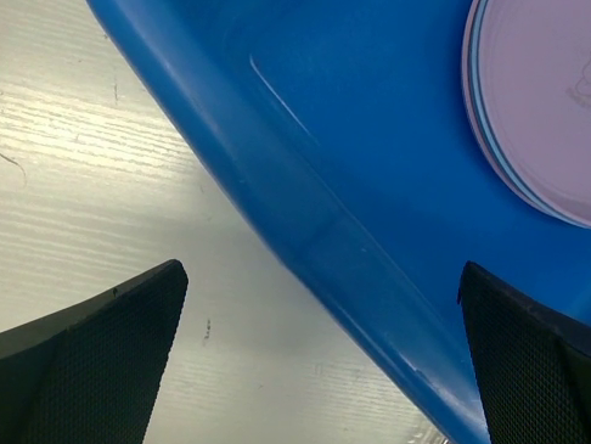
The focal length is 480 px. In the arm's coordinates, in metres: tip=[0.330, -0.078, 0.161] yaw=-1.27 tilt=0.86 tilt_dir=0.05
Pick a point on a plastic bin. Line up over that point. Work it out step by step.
Plastic bin: at (316, 200)
Where the gripper would land: (315, 266)
Offset right in the picture ≈ 0.000 m
Offset up in the picture ≈ 0.021 m
Picture right, in the arm's axes = (cos(yaw), sin(yaw)) = (cos(-1.27), sin(-1.27)) = (0.296, -0.955)
Picture up, in the arm's axes = (-sin(yaw), cos(yaw)) = (0.955, 0.296)
Move = offset right × picture right + offset up × picture up = 0.000 × (0.296, -0.955) + 0.021 × (0.955, 0.296) = (0.020, 0.006) m
Goal = tip + move = (0.330, -0.078) + (0.020, 0.006) = (0.350, -0.072) m
Distance to move = √(0.020² + 0.006²) = 0.021 m
Lined up already (within 0.02 m)? 0.021 ≥ 0.02, so no
